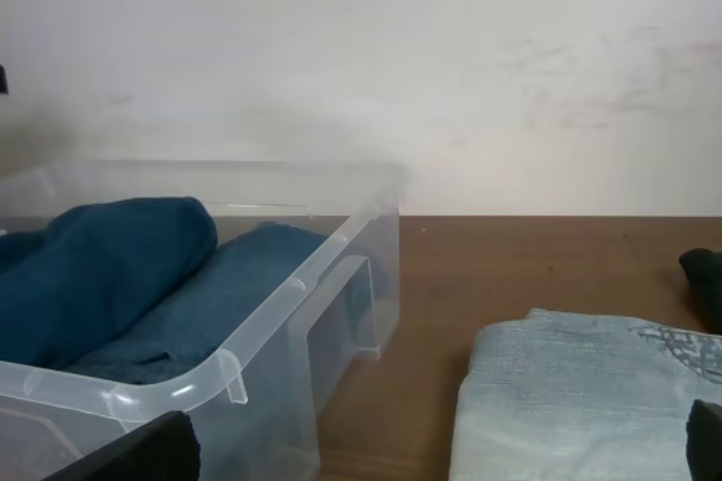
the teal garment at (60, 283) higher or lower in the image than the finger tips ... Higher.
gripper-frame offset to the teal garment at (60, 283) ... Left 26.4 centimeters, then down 8.5 centimeters, then forward 23.1 centimeters.
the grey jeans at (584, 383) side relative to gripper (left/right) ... Right.
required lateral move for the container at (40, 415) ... Left.
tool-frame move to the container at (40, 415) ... Left 16.2 centimeters, then down 7.0 centimeters, then forward 8.1 centimeters.
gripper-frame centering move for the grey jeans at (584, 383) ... Right 9.2 centimeters, then down 10.6 centimeters.
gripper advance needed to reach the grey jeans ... 14.8 centimeters.
